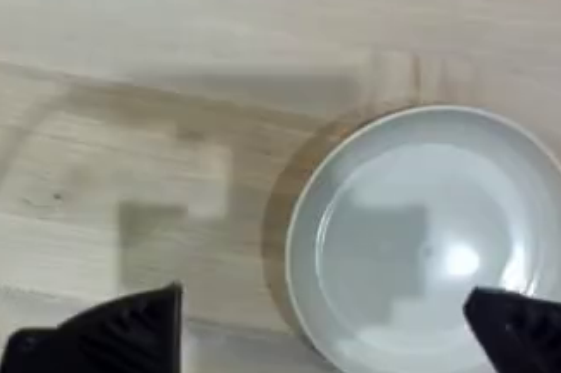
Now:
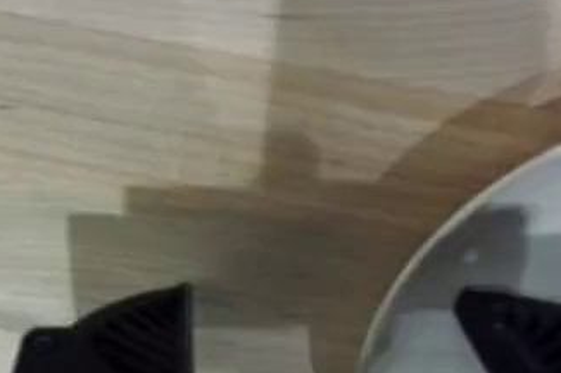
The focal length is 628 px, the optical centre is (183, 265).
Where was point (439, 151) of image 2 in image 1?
[320, 150]
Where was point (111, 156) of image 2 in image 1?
[159, 151]
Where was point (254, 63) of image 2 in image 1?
[229, 106]
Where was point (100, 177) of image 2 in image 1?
[153, 162]
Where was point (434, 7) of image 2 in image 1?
[310, 82]
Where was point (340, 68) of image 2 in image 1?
[270, 109]
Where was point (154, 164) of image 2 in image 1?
[180, 156]
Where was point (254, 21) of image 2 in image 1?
[229, 87]
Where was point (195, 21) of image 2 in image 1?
[202, 87]
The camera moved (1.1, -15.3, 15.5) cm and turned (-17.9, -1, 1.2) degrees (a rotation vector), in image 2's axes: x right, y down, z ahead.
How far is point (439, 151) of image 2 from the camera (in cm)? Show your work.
Same point in image 1: (320, 150)
Lens distortion: small
With the camera's turn undone = (320, 150) rotated by (17.9, 1, -1.2) degrees = (344, -77)
Shift in y = -77 − 151 = -228 px
Pixels from centre = -77 − 265 = -342 px
Depth = (focal length × move down − pixels from centre × move ahead) ÷ shift = (628 × (-15.3) − (-342) × 15.5) ÷ (-228) = (-9608.4 − (-5301)) ÷ (-228) = -4307.4 ÷ (-228) = 18.9 cm
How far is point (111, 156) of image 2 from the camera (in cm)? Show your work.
Same point in image 1: (159, 151)
Lens distortion: small
With the camera's turn undone = (159, 151) rotated by (17.9, 1, -1.2) degrees = (163, -71)
Shift in y = -71 − 156 = -227 px
Pixels from centre = -71 − 265 = -336 px
Depth = (focal length × move down − pixels from centre × move ahead) ÷ shift = (628 × (-15.3) − (-336) × 15.5) ÷ (-227) = (-9608.4 − (-5208)) ÷ (-227) = -4400.4 ÷ (-227) = 19.4 cm
